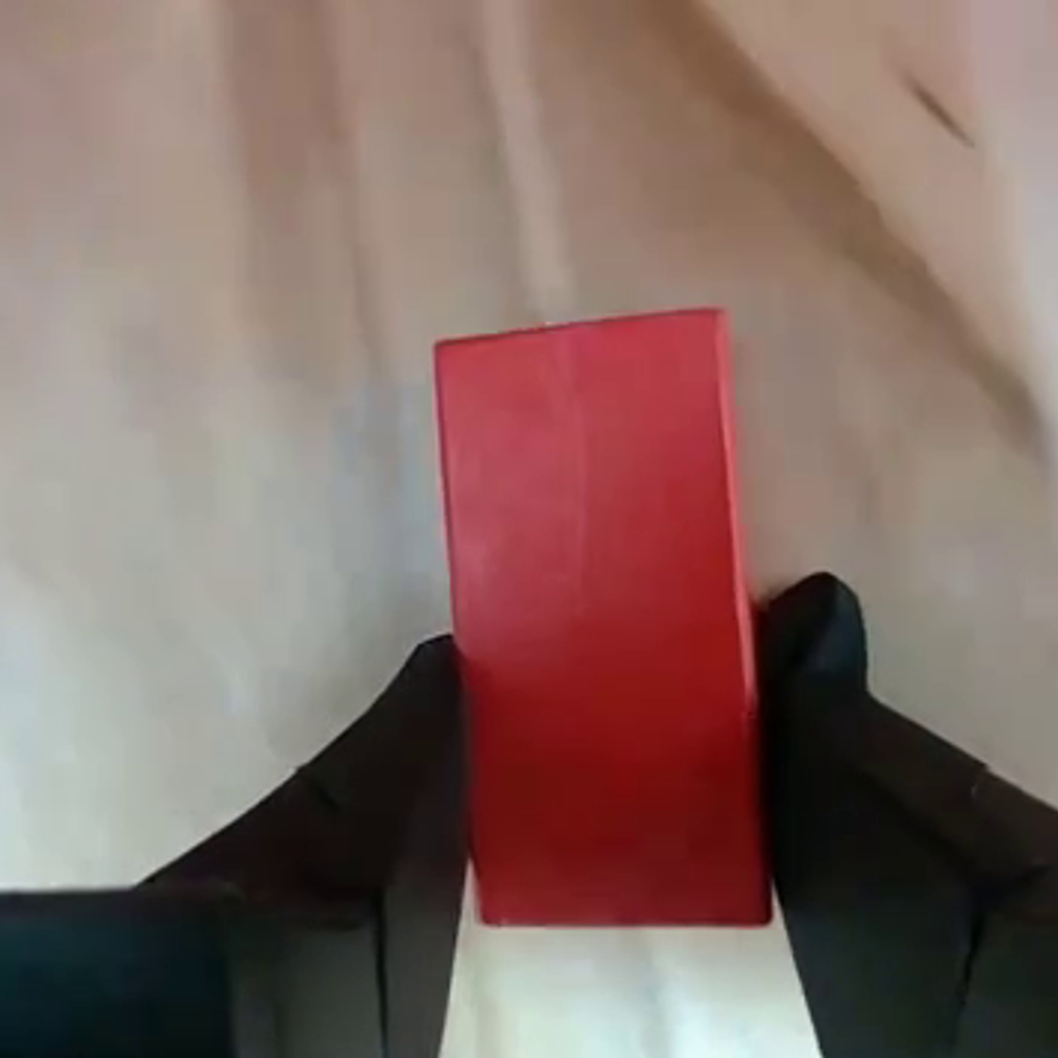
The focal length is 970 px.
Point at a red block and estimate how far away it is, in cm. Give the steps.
Pixel: (600, 597)
Edges: (581, 325), (623, 922)
Size in the image = sqrt((623 - 581)^2 + (922 - 325)^2) = 598 px
Actual size ≈ 5.7 cm
Depth = focal length * actual size / size in the image = 970 * 5.7 / 598 = 9.2 cm
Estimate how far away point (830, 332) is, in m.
0.098
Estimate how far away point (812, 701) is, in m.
0.089
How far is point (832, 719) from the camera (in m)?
0.085
